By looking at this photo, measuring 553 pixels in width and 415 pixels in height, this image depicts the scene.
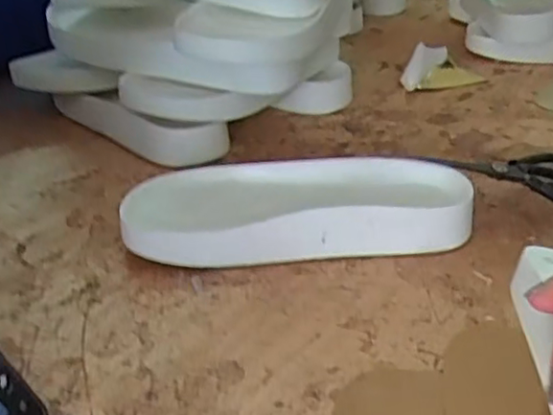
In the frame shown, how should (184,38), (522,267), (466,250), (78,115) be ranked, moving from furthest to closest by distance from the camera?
1. (78,115)
2. (184,38)
3. (466,250)
4. (522,267)

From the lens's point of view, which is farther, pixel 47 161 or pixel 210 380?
pixel 47 161

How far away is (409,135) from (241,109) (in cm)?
15.9

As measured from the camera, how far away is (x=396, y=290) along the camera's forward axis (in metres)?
0.391

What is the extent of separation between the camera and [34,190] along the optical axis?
504 mm

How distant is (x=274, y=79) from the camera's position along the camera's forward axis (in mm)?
504

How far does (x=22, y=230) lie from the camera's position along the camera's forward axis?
0.458 metres

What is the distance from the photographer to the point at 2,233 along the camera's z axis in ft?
1.489

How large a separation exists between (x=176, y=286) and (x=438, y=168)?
0.200 m

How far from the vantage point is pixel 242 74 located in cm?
49.2

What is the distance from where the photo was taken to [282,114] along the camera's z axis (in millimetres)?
616

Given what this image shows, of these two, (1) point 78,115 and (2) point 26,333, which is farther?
(1) point 78,115

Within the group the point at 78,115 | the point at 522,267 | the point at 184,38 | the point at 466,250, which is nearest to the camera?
the point at 522,267

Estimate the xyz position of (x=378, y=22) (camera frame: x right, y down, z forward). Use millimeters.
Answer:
(138, -251, 878)

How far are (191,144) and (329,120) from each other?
138 mm

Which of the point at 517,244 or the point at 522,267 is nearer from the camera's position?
the point at 522,267

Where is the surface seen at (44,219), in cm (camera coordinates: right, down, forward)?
(-16.6, 0.9, 46.9)

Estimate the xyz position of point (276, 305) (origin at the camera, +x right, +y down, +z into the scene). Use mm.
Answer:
(0, 57, 381)

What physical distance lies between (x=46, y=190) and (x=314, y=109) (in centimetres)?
25.7

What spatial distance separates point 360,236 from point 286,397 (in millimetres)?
130

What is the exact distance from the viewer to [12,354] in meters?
0.348

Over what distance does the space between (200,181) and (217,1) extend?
151 mm

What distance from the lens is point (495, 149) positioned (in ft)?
1.806
